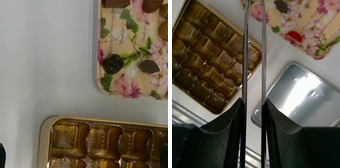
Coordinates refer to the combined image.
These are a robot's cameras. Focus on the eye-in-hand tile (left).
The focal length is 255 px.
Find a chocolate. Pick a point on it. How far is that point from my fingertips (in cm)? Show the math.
Where the fingertips would meet: pixel (82, 151), depth ≈ 14.9 cm
Chocolate: pixel (113, 62), depth ≈ 34.3 cm
Forward = object depth − fingertip depth = 34.3 − 14.9 = 19.4 cm
Right of the fingertips ≈ 3.8 cm
Down from the fingertips ≈ -9.6 cm
Straight-line distance = √(forward² + right² + down²) = √(19.4² + 3.8² + (-9.6)²) = 22.0 cm
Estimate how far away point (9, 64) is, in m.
0.314
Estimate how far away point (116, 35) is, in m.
0.358
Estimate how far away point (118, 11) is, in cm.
35.9
